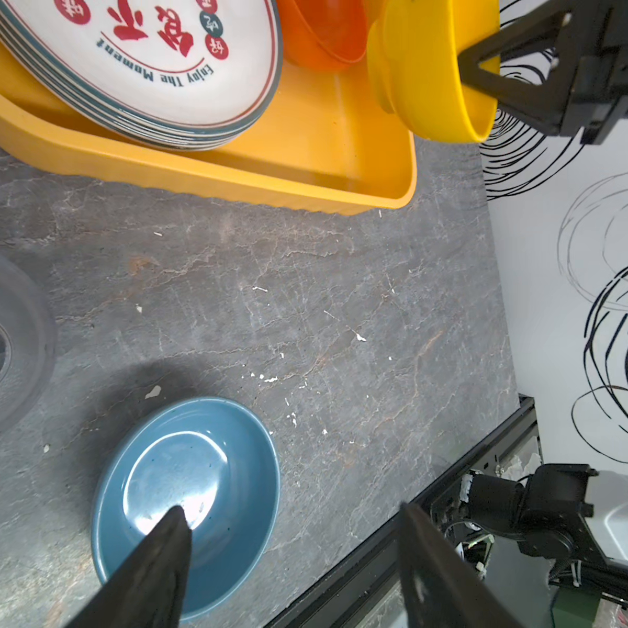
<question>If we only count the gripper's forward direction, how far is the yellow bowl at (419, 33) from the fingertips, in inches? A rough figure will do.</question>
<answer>8 in</answer>
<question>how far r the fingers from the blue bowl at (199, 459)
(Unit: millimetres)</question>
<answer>175 mm</answer>
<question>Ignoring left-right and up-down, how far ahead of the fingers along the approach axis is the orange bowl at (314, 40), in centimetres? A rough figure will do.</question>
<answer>30 cm</answer>
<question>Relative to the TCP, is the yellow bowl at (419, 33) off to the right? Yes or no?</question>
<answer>Yes</answer>
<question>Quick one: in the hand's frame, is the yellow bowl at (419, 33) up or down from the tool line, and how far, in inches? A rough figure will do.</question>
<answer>5 in up</answer>
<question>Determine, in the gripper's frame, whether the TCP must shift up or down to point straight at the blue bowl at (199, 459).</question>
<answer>Down</answer>
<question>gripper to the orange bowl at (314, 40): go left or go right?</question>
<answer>Right</answer>
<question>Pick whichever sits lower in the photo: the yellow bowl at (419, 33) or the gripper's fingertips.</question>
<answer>The gripper's fingertips</answer>
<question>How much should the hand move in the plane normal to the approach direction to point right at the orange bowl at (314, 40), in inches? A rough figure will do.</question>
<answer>1 in right and 6 in up</answer>
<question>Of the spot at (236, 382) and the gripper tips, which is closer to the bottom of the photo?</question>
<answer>The gripper tips</answer>
